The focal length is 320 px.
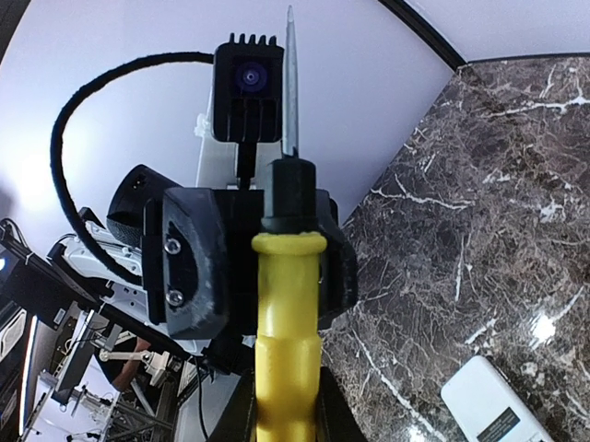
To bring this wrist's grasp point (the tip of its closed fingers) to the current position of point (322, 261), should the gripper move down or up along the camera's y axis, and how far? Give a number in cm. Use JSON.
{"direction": "up", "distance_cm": 4.1}

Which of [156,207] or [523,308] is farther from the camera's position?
[523,308]

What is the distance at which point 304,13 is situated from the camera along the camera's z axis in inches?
21.96

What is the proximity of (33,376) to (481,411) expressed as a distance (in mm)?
5278

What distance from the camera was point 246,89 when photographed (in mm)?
143

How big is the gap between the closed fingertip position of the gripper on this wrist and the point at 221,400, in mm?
702

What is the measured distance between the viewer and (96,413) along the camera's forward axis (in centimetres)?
237.0

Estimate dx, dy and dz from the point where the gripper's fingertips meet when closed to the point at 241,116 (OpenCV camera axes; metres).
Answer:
(-0.022, -0.103, 0.052)

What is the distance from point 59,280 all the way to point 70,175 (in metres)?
0.291

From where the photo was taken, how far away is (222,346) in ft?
1.733

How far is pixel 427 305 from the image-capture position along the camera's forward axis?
13.47 inches

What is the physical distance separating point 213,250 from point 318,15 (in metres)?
0.661

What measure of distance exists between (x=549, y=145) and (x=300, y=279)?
386 mm

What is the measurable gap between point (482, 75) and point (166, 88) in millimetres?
623

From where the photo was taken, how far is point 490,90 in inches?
16.76

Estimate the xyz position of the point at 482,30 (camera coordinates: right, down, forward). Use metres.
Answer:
(0.370, -0.359, 0.439)

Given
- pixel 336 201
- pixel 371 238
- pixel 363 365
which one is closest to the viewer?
pixel 363 365

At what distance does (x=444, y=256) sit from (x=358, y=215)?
0.280 metres

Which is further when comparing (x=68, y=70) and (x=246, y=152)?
(x=68, y=70)

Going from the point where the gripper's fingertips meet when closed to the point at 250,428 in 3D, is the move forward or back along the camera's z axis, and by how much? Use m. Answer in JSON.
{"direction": "back", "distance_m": 0.030}

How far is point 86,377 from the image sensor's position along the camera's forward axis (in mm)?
2842

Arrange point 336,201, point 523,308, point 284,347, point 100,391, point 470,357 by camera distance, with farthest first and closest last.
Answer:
point 100,391
point 336,201
point 470,357
point 523,308
point 284,347

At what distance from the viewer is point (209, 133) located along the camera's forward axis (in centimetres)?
16.0

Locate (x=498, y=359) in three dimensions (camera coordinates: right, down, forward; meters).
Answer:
(0.192, 0.125, 0.223)

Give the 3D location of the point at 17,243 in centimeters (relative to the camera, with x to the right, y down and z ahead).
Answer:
(-73.8, 6.0, 65.2)

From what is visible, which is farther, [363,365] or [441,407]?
[363,365]

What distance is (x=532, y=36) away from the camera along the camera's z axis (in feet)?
1.131
